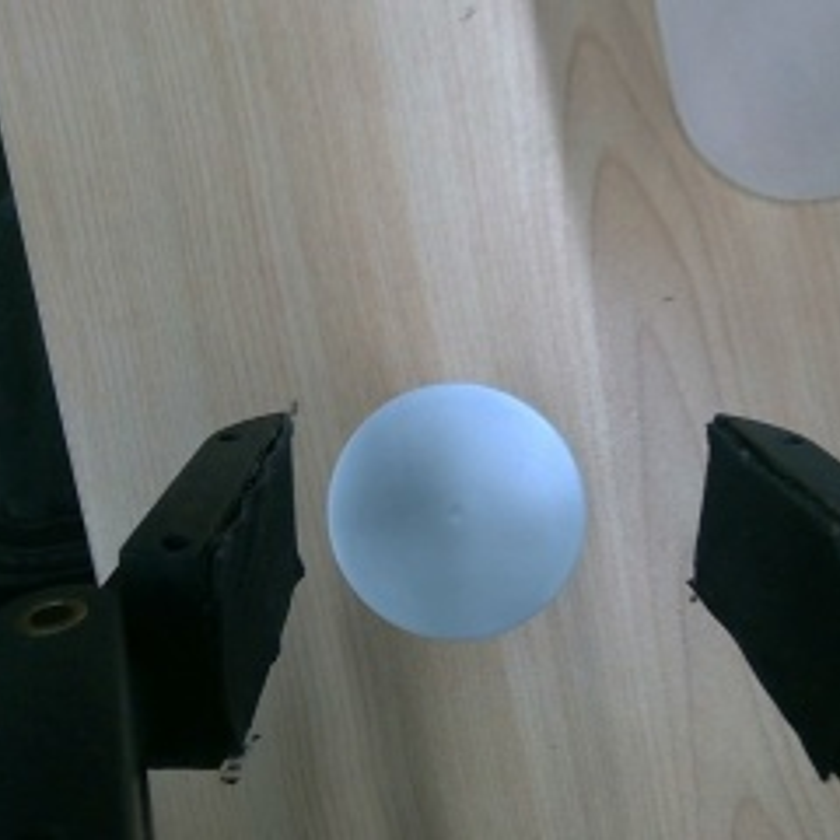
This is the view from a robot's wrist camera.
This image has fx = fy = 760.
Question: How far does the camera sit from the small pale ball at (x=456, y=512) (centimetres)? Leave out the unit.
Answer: 11.8

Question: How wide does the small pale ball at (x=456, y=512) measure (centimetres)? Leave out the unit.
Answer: 4.0

